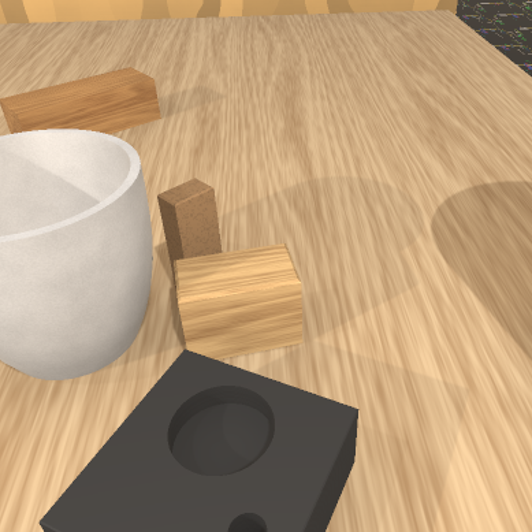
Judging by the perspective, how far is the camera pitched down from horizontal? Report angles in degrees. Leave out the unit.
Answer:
38
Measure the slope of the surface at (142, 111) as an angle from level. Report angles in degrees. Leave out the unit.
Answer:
90
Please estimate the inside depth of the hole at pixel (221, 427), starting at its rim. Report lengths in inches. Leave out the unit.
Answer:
0.4
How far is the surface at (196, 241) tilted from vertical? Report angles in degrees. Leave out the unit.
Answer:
0
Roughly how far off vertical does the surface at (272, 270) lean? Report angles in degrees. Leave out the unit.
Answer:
90
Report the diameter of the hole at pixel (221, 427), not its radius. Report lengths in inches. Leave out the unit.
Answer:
1.5
